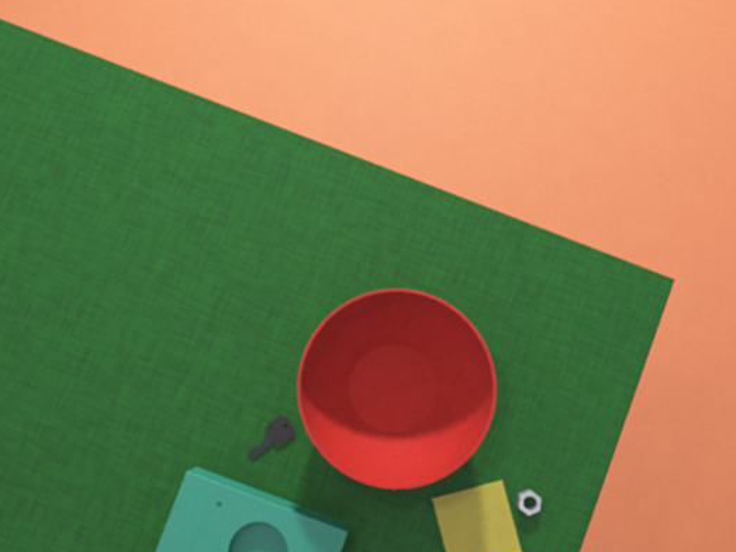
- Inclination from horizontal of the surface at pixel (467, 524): 0 degrees
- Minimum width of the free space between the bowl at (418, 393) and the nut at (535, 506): 3.3in
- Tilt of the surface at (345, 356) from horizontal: 48 degrees
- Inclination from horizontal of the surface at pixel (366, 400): 0 degrees
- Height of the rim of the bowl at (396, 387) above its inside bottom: 2.9in
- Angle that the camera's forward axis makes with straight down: 10 degrees
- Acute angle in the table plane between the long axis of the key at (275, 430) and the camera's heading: 50 degrees
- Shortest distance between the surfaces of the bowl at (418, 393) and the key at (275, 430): 1.7in
